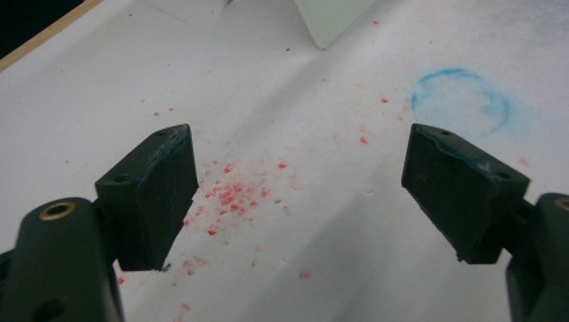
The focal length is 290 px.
Looking at this photo, what's the depth of point (434, 137), in mm?
about 92 millimetres
Quick one: point (553, 51) or point (310, 303), which is farther out from the camera?
point (553, 51)
Report the point-to-point distance between point (553, 51) and point (310, 303). [mm]
about 181 millimetres
Checking: how far is point (173, 277) from my camera right now, in mm?
about 144 millimetres
Is it the case that point (109, 232) is closer to the camera than point (381, 57)? (Y/N)
Y
camera to point (463, 231) distance pls
[mm]
about 82 millimetres
